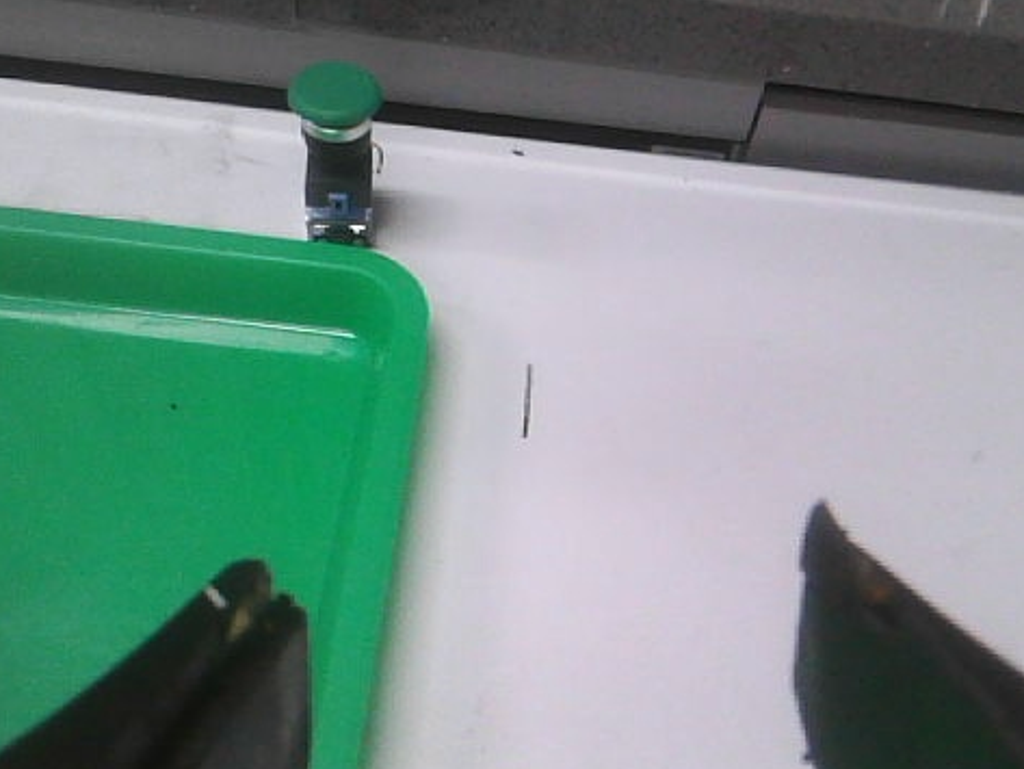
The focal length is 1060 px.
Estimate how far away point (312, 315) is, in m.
0.447
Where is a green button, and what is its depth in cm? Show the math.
Location: (336, 94)
Endpoints: (289, 94), (382, 94)
Size in the image = 382 - 289 = 93 px
Physical size ≈ 3.8 cm
Distance from the camera = focal length * physical size / size in the image = 1060 * 3.8 / 93 = 43.3 cm
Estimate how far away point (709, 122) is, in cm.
54.9
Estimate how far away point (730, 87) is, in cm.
53.0
